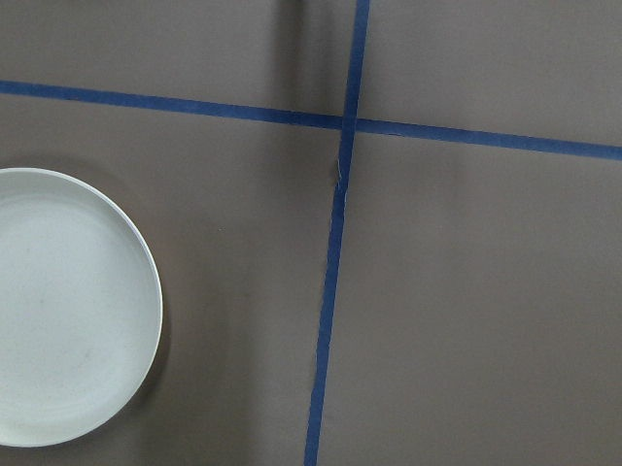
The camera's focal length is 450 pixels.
Q: what's the real distance the empty cream plate at 68,305 to pixel 236,401
Report lengths in cm.
A: 15.0cm.
Q: How far is it from pixel 111,101 over to pixel 178,53? Report lengths in cm.
A: 6.3cm.
Q: What depth does the camera see the empty cream plate at 68,305 at? Report lengths in cm.
A: 34.7cm.
